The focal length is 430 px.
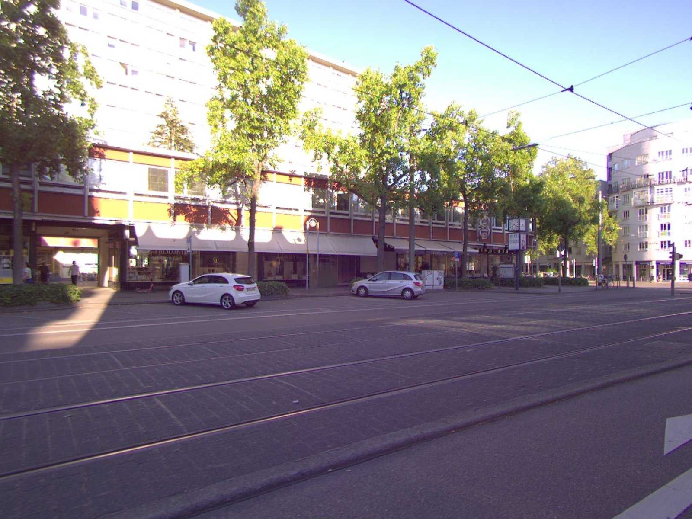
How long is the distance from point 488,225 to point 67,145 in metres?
37.1

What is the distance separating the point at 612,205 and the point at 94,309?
87.6 meters

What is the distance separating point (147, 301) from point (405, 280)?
43.9ft

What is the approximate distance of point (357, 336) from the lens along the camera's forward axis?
28.9 feet

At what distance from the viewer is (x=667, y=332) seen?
32.1ft

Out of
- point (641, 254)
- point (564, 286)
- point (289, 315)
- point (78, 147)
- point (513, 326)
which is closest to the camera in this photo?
point (513, 326)

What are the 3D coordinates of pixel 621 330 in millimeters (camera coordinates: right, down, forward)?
(6261, 1561, 9927)

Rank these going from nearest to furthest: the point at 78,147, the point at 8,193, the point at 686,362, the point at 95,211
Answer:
the point at 686,362 → the point at 78,147 → the point at 8,193 → the point at 95,211

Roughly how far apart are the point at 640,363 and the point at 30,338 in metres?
11.5

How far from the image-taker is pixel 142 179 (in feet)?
78.9

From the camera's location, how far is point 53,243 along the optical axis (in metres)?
48.4

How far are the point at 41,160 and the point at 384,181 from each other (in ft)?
63.7

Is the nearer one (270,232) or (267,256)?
(270,232)

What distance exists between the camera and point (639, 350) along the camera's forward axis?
761 cm

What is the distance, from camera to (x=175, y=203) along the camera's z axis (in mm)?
25053

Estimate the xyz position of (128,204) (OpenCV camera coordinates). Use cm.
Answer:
(-1215, -293, 2338)

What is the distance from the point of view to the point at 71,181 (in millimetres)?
21797

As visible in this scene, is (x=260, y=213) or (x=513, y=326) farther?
(x=260, y=213)

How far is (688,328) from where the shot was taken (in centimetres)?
1044

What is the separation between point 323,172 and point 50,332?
23.2 m

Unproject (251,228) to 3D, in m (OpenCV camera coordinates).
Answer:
(-5.32, -1.68, 23.75)

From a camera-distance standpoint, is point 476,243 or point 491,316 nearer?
point 491,316

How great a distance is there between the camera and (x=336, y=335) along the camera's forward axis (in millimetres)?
8744
